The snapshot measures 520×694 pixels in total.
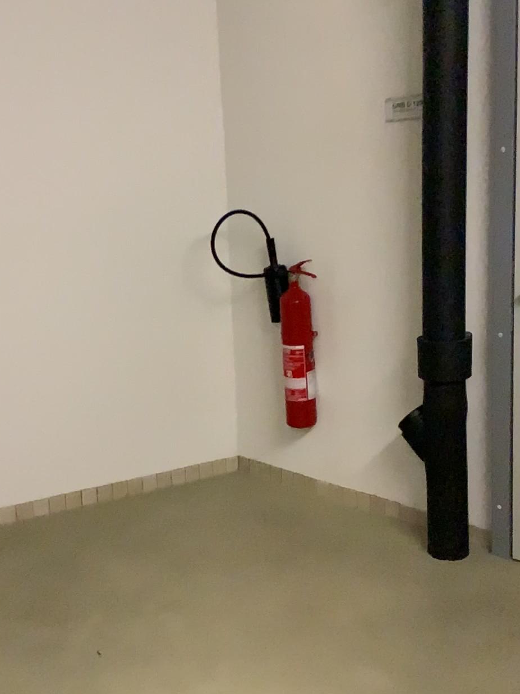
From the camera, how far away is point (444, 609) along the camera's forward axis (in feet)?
9.81

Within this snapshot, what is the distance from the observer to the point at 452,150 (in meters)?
3.02

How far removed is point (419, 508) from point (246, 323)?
3.91 feet

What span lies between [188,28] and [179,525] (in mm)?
2191

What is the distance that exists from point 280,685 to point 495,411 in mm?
1282

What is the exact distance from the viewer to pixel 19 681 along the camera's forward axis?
2.67 meters

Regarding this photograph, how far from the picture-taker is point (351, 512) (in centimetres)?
381

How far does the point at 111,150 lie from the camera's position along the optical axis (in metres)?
3.87

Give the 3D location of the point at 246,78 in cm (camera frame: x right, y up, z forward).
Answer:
(-6, 119, 395)

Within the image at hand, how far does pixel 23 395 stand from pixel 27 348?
0.67 feet

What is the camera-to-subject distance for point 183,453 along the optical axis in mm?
4299

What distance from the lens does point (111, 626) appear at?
2.97 meters

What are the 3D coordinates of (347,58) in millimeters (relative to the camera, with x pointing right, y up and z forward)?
(348, 1144, 3530)

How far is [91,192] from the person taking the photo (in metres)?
3.85

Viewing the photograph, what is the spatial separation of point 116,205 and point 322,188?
0.91 m

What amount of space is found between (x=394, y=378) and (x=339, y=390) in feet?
0.91

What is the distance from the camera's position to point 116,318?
4.01 meters

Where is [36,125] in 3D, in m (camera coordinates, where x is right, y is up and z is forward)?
(-0.93, 0.92, 3.68)
